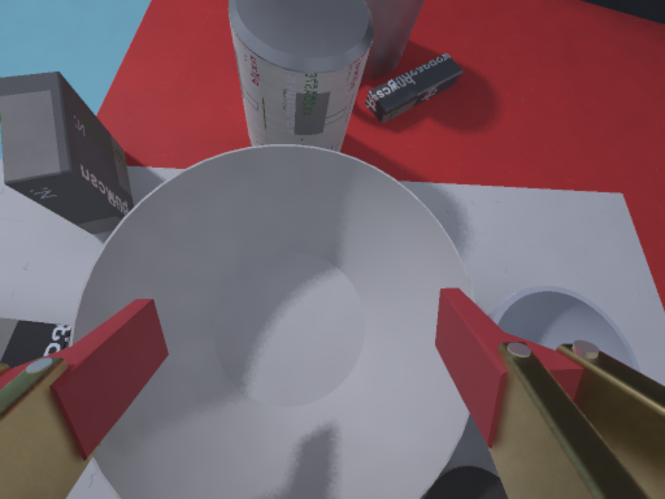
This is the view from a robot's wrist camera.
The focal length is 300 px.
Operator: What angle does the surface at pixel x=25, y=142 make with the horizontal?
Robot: 0 degrees
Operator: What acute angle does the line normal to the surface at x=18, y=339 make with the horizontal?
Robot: 90 degrees
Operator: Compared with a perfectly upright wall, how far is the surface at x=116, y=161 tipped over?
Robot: 0 degrees
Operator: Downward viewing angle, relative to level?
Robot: 70 degrees
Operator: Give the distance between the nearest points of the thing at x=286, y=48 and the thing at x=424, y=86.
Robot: 1.7 in
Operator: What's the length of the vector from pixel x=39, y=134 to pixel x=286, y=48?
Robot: 5.1 in
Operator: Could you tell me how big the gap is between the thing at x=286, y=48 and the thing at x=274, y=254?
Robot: 0.7 in
